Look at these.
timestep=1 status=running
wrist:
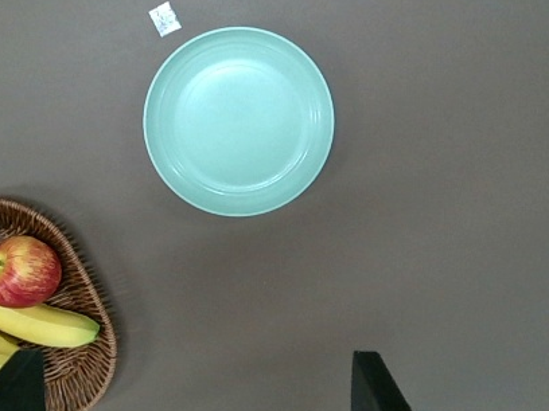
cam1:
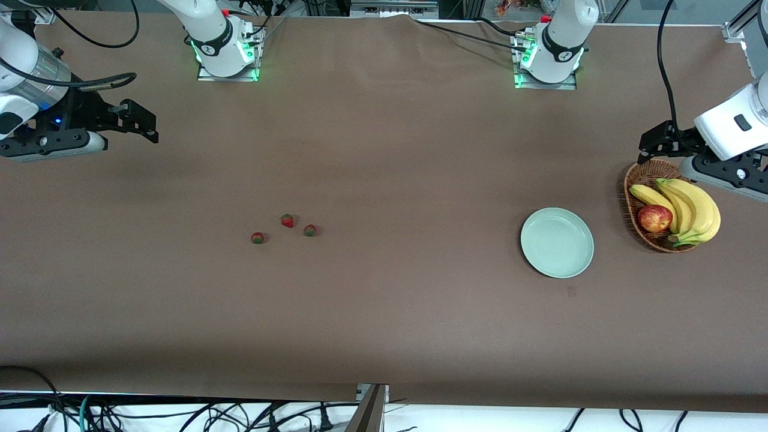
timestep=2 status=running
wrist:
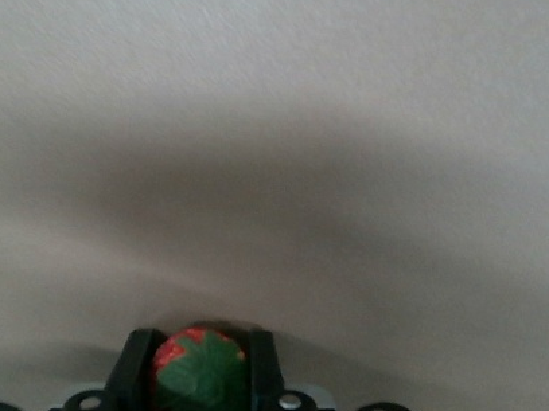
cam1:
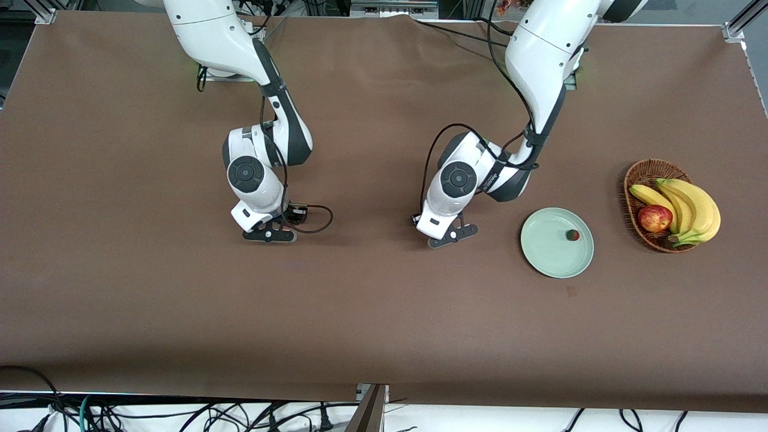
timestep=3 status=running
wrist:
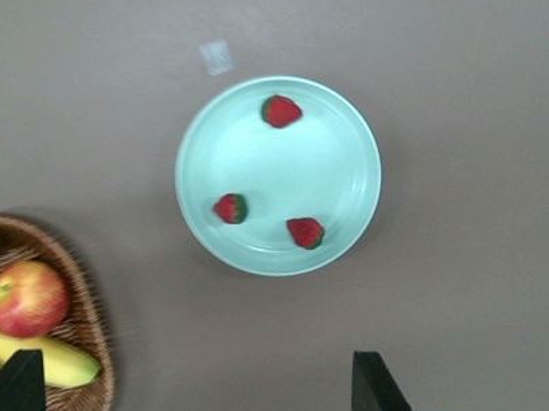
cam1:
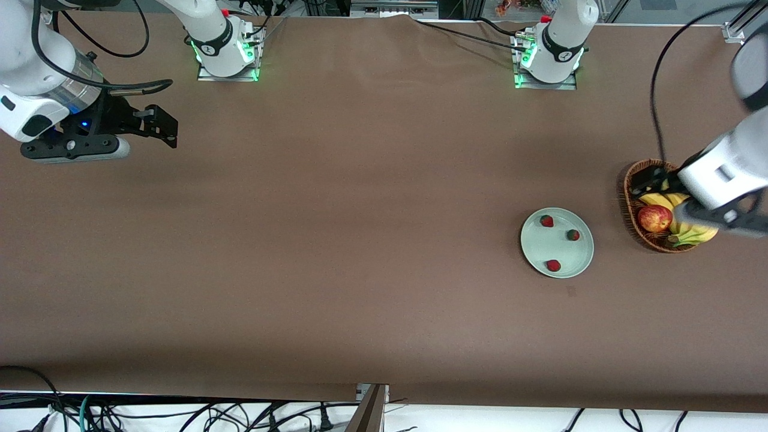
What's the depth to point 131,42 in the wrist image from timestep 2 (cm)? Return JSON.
{"result_cm": 13.0}

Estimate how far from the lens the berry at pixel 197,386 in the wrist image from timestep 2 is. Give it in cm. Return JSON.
{"result_cm": 13.4}

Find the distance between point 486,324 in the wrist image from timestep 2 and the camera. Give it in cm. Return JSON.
{"result_cm": 16.0}

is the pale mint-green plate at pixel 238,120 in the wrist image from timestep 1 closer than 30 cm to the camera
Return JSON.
{"result": false}

